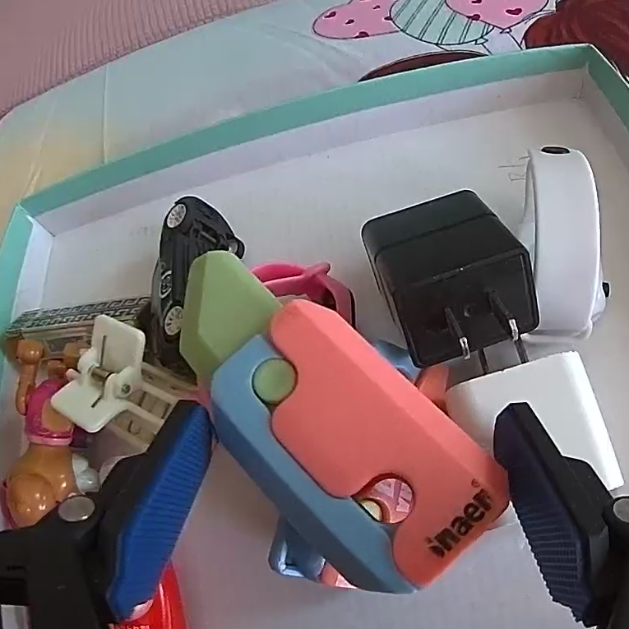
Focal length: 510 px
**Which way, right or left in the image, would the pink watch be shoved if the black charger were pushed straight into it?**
Left.

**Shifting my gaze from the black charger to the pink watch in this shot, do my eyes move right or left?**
Left.

